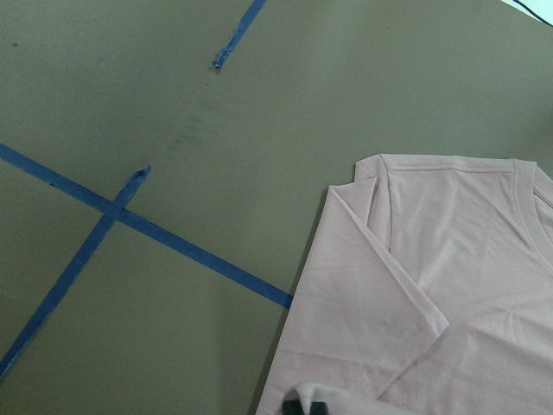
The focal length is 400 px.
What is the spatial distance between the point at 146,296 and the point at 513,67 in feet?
1.31

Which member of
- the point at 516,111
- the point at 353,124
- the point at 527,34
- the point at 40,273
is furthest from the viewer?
the point at 527,34

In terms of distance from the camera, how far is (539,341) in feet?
0.99

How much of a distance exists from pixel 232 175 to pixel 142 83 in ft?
0.35

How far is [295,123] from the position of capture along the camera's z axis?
1.095ft

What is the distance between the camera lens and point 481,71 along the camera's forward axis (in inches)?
15.31

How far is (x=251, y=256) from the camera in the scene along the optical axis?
28.9 cm

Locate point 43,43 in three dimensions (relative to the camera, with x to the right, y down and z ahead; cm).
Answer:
(-18.6, -13.3, 31.9)

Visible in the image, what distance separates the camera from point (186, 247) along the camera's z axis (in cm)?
28.3

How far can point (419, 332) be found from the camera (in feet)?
0.95

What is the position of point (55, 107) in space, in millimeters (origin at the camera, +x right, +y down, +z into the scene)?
(-167, -77, 303)

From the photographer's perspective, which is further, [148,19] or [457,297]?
[148,19]

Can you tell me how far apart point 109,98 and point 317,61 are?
17.9cm

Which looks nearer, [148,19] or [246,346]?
[246,346]

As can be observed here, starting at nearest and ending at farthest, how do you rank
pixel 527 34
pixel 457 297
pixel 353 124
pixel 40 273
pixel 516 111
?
pixel 40 273
pixel 457 297
pixel 353 124
pixel 516 111
pixel 527 34

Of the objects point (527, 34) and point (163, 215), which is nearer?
point (163, 215)

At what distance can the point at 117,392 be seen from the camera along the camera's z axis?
246mm

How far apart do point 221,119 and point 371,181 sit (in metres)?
0.13

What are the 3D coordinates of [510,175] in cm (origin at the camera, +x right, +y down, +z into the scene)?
(20.4, -3.0, 35.1)

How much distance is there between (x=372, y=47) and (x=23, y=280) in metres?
0.34

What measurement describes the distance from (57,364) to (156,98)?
0.20m

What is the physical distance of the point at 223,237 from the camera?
29.0 cm

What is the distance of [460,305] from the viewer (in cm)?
30.2
